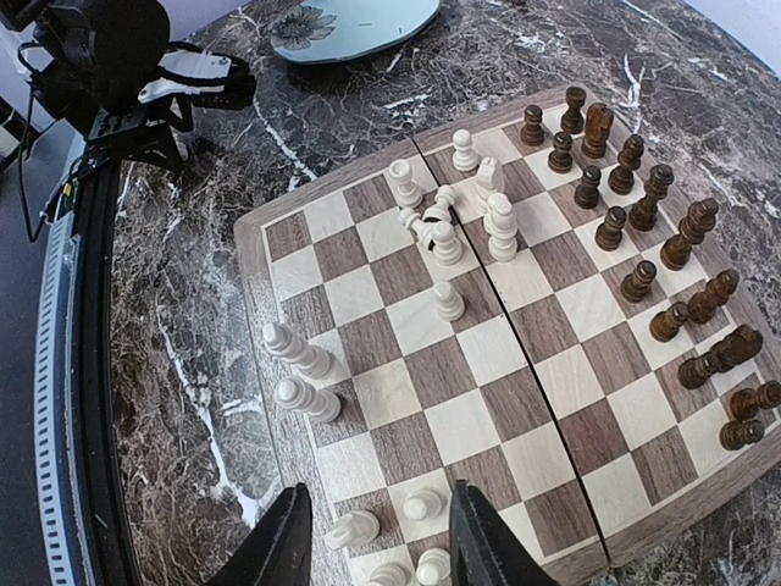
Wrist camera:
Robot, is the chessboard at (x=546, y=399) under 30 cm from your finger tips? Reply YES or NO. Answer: YES.
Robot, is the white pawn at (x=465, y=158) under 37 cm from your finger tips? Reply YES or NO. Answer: YES.
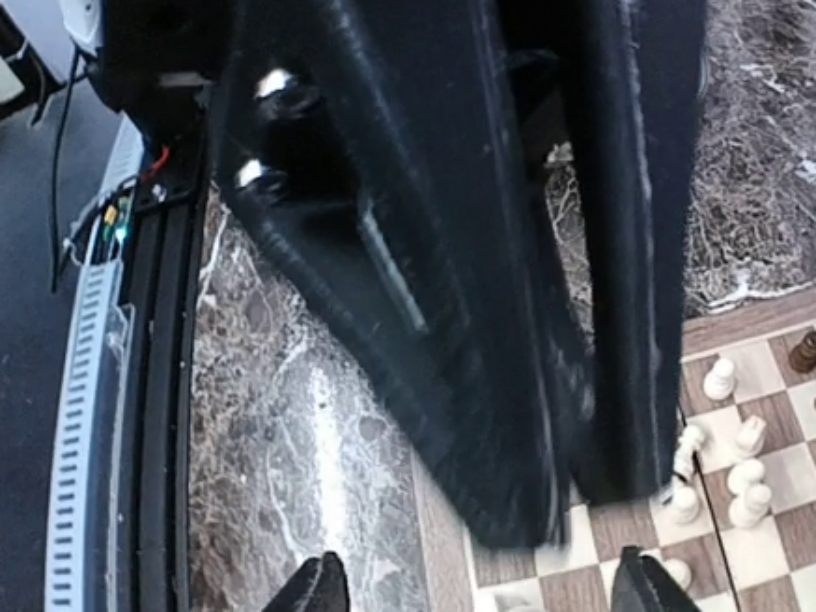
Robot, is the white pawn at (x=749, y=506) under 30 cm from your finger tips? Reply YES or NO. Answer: YES.
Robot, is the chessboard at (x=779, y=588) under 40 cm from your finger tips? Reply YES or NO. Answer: YES.
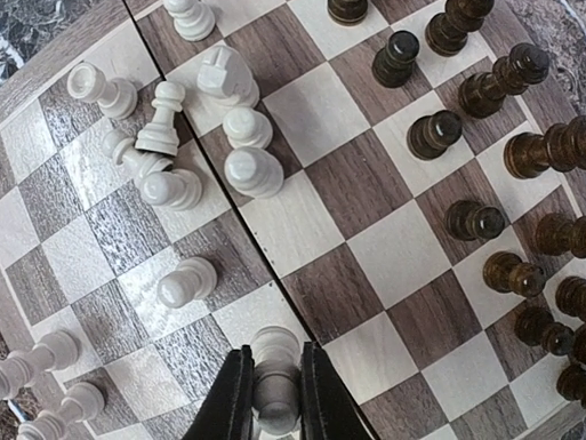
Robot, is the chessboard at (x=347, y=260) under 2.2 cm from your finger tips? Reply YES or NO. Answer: NO.
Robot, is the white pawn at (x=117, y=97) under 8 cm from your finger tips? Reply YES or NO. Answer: NO.
